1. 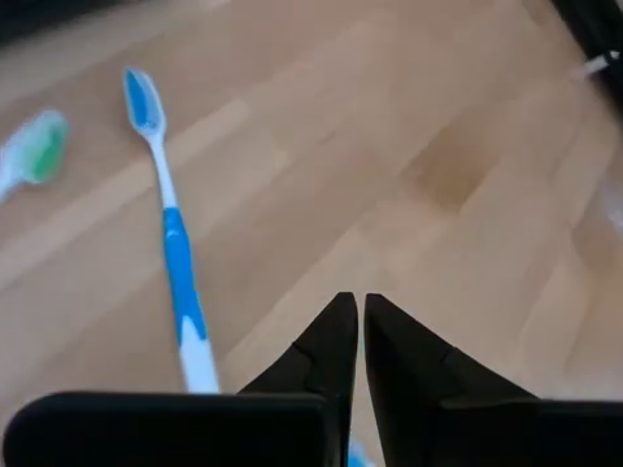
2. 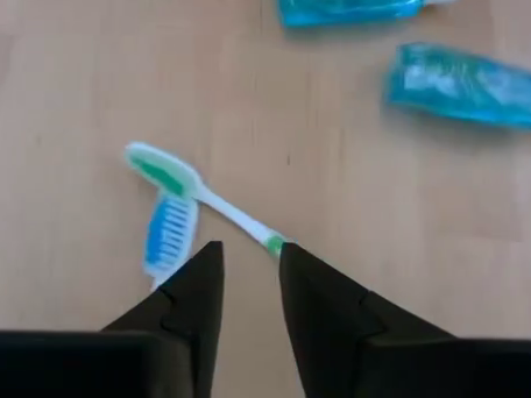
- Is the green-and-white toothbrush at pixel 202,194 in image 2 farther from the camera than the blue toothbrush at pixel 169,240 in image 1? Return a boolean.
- false
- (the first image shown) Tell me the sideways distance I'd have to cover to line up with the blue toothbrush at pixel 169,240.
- 7.6 centimetres left
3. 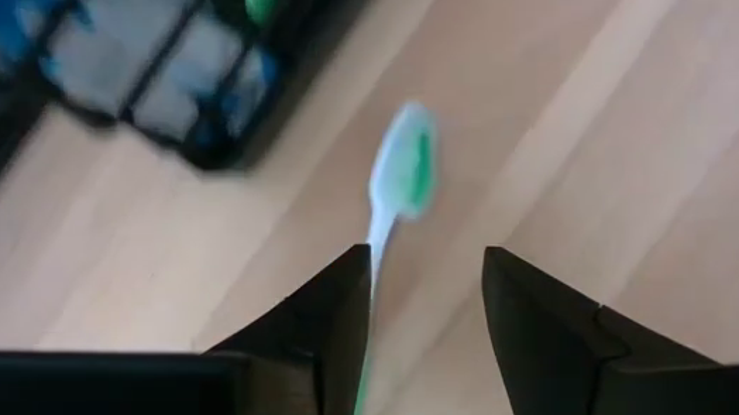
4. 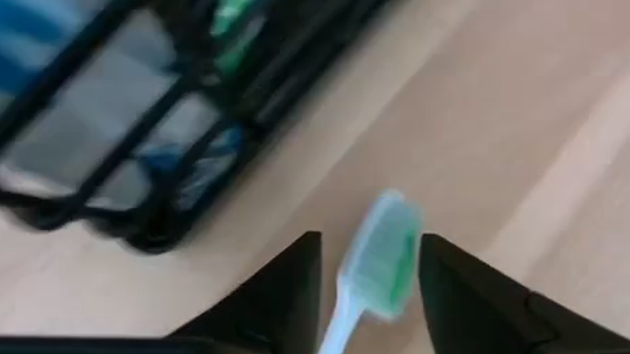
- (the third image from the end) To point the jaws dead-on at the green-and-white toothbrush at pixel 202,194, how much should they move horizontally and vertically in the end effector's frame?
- 1.6 centimetres left, 0.1 centimetres up
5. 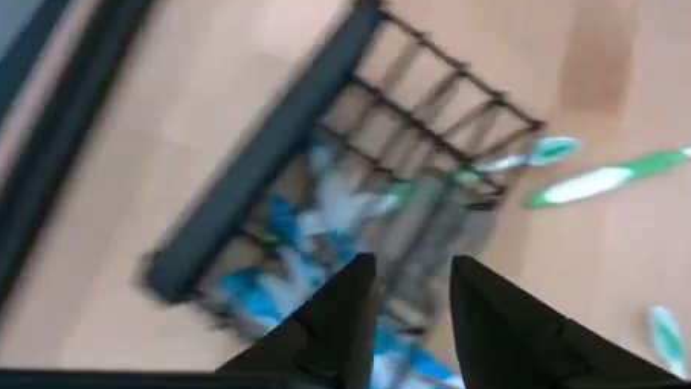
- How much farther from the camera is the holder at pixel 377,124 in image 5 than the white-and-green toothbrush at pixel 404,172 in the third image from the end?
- 14.2 centimetres
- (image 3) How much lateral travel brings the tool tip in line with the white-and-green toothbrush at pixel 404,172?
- 0.4 centimetres left
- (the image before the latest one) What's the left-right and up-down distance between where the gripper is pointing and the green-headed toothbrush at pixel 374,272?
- 0.1 centimetres right, 0.6 centimetres down
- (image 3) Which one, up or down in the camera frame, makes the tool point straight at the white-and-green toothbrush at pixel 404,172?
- up
